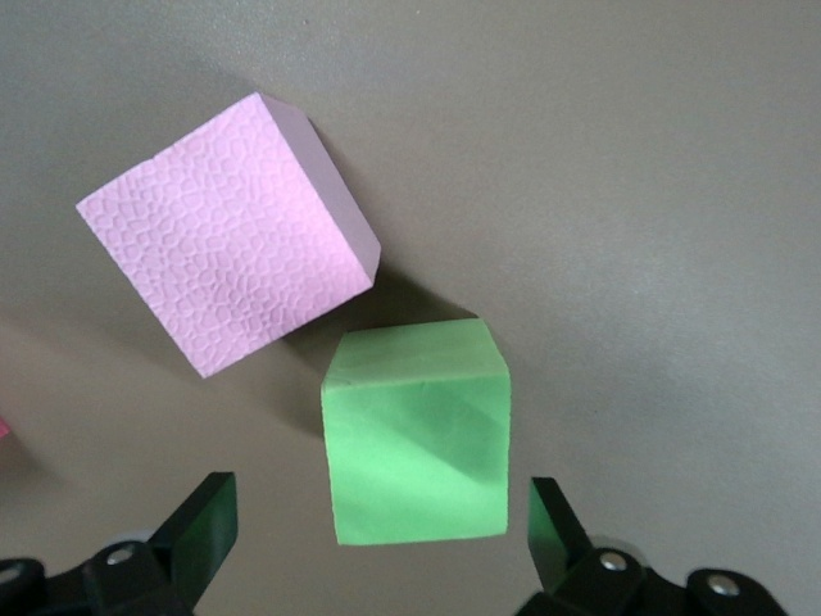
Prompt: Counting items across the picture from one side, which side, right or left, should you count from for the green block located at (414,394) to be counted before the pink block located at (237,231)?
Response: right

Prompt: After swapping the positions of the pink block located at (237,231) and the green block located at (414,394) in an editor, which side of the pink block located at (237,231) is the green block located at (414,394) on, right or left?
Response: left

